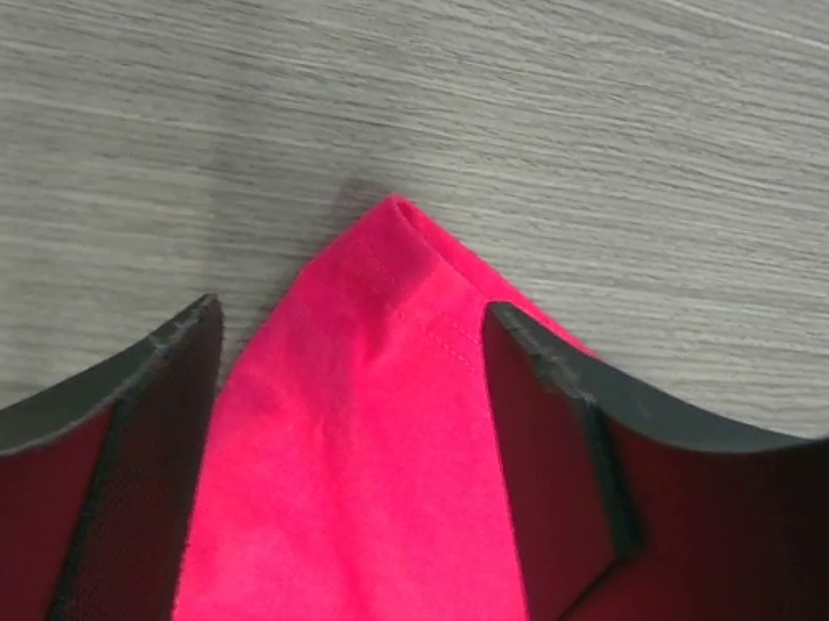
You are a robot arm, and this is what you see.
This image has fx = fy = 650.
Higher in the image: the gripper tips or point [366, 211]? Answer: point [366, 211]
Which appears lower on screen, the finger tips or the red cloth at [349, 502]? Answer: the red cloth at [349, 502]
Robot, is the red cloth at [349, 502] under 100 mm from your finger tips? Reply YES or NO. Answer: YES
